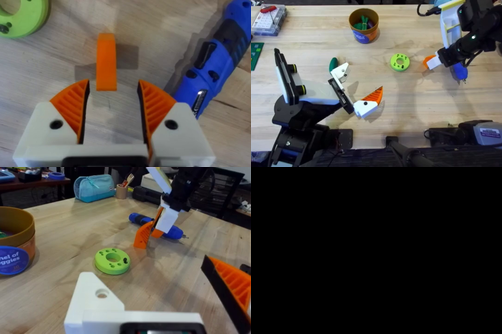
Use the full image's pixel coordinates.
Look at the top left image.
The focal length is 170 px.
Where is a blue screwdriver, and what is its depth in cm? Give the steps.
Position in the image: (219, 69)
Edge pixels: (201, 45), (235, 67)
Size in pixels = sqrt((235 - 201)^2 + (67 - 45)^2) = 40 px
Actual size: about 5.0 cm
Depth = focal length * actual size / size in pixels = 170 * 5.0 / 40 = 21.2 cm
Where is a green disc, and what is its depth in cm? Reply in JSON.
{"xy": [10, 16], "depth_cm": 19.7}
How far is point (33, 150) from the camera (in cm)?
9.4
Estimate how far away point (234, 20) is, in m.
0.20
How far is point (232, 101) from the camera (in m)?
0.28
